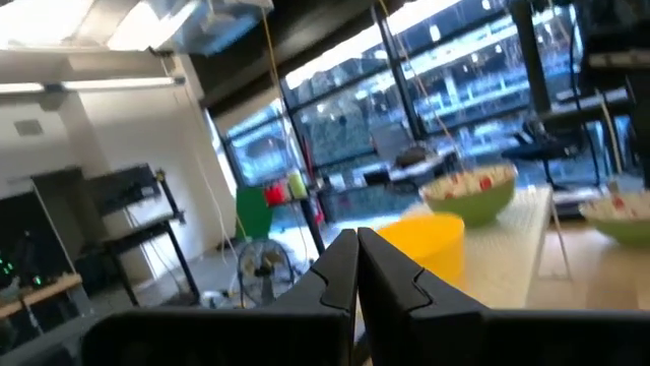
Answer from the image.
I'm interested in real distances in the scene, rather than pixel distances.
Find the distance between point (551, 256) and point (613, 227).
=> Approximately 10 cm.
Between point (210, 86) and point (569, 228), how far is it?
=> Approximately 462 cm.
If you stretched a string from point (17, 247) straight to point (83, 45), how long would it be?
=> Approximately 206 cm.
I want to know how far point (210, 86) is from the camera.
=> Approximately 449 cm.
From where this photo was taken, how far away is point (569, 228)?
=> Approximately 61 cm.
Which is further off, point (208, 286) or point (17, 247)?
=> Point (208, 286).
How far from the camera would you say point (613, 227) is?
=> Approximately 49 cm.
